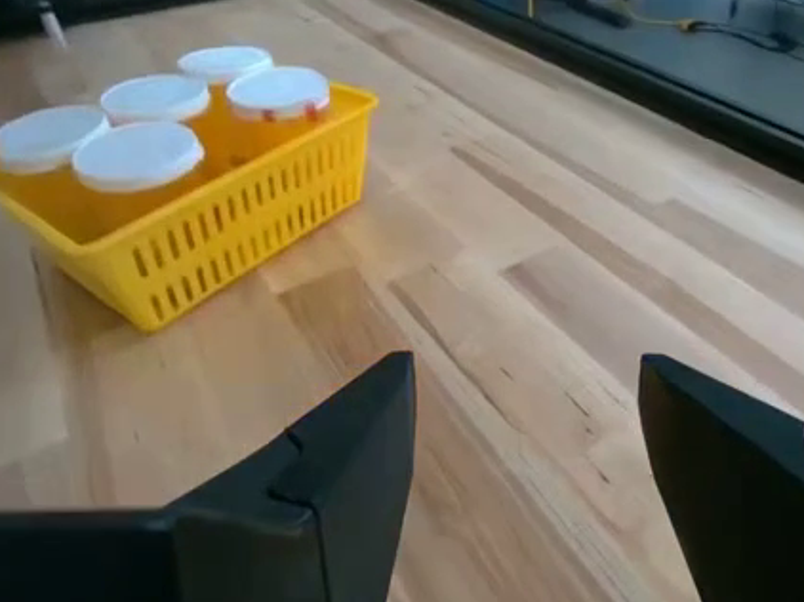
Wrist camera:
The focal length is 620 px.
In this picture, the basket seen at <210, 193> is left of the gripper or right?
Left
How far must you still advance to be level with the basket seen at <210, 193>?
Roughly 13.7 cm
